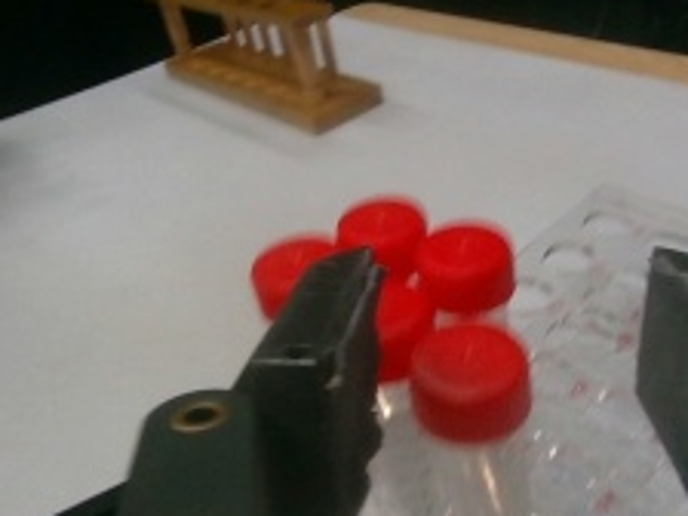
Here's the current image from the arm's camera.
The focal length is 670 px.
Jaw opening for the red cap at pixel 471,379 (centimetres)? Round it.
2 centimetres
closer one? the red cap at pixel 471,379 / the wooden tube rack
the red cap
